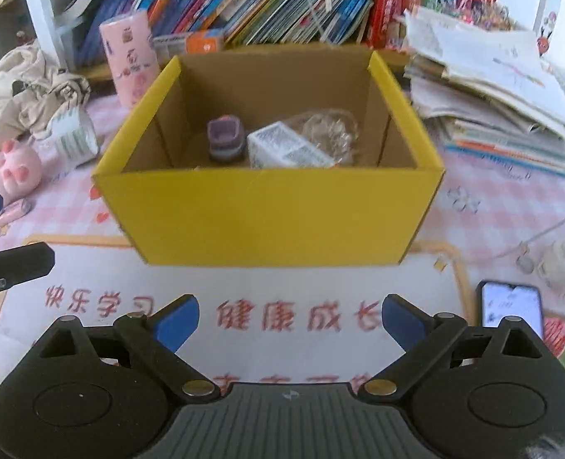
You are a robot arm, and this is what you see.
what depth is the point at column 316, row 108 at
Use millimetres. A rough figure will do.
Answer: about 367 mm
Do you think the point at column 215, row 41 or the point at column 32, row 319 is closer to the camera?
Answer: the point at column 32, row 319
Estimate depth: the point at column 172, row 390. Use millimetres. A rough figure will do.
Answer: about 53 mm
How far away does the point at column 215, row 16 sit from the point where this was shot? Use millimetres. A rough figure will do.
Answer: about 473 mm
More than 100 mm between the camera and the point at column 379, row 185? Yes or no?
Answer: yes
